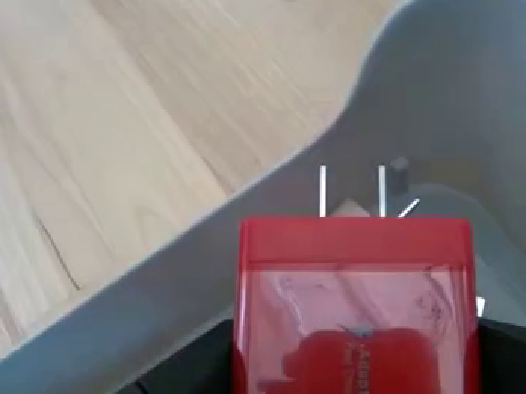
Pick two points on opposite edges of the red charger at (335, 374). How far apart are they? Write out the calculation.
Physical span: about 4.3 cm
Endpoints: (233, 374), (478, 374)
Span in pixels = 478 - 233 = 245 px
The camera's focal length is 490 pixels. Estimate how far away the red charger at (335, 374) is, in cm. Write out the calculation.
Distance from the camera = focal length * physical span / span in pixels = 490 * 4.3 / 245 = 8.6 cm
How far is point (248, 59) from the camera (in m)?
0.199
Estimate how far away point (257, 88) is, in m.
0.195
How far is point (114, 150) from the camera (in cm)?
20.0
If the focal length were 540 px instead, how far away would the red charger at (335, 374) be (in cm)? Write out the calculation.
Distance from the camera = focal length * physical span / span in pixels = 540 * 4.3 / 245 = 9.5 cm
